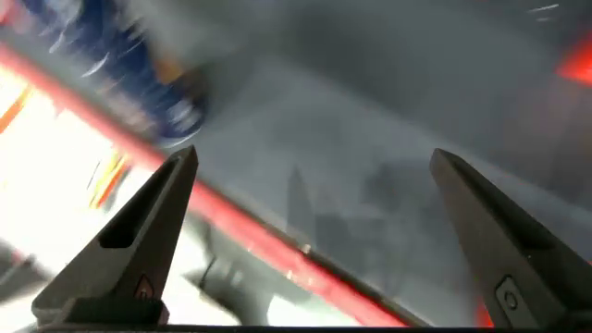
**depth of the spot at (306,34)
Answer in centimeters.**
34.2

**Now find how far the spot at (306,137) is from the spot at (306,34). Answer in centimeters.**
13.0

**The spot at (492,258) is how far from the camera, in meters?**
0.086

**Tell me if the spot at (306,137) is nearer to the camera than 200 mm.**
Nope

